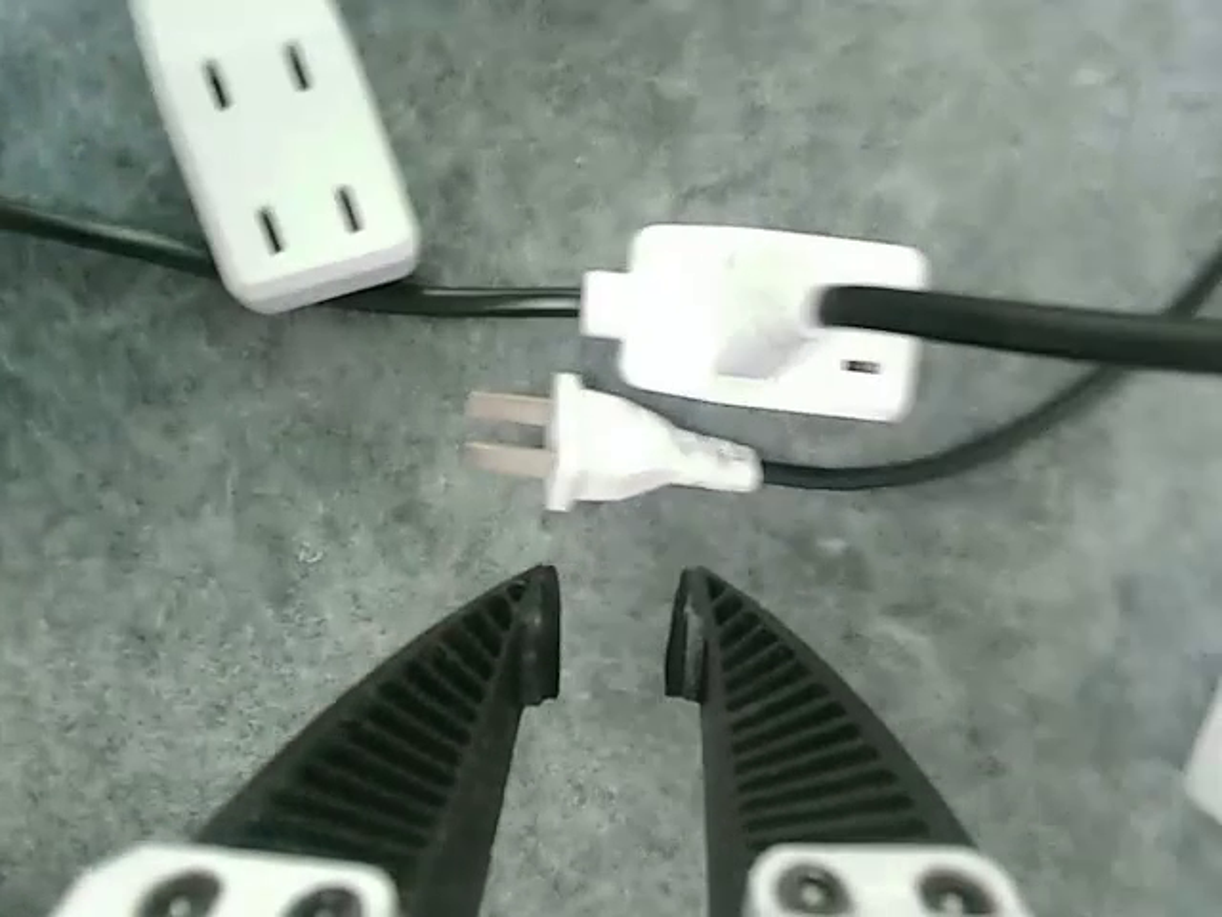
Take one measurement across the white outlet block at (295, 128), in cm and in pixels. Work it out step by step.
Actual size ~ 3.0 cm
Endpoints: (179, 170), (373, 100)
Apparent size = sqrt((373 - 179)**2 + (170 - 100)**2) = 206 px
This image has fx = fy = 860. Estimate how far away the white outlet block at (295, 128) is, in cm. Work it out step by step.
Depth = focal length * actual size / apparent size = 860 * 3.0 / 206 = 12.5 cm
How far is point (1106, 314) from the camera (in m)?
0.081
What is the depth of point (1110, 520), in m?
0.177
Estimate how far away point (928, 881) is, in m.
0.074
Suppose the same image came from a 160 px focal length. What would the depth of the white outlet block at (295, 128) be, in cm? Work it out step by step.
Depth = focal length * actual size / apparent size = 160 * 3.0 / 206 = 2.3 cm
